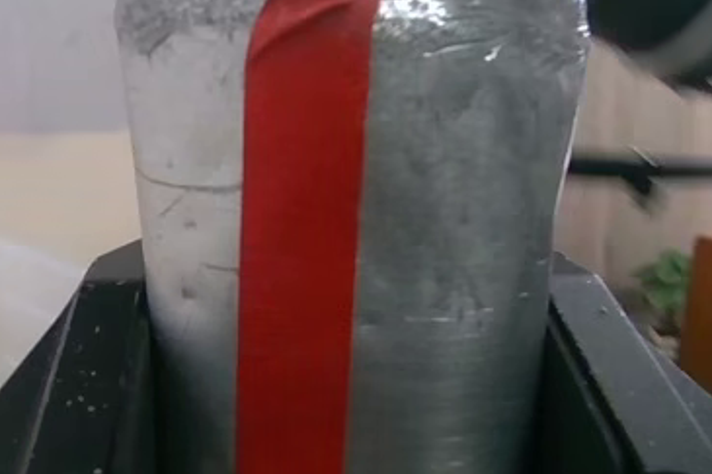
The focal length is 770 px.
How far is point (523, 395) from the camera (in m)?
0.068
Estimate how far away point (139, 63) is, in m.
0.066
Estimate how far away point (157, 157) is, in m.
0.066
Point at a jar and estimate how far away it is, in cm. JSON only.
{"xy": [354, 237], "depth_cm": 5.9}
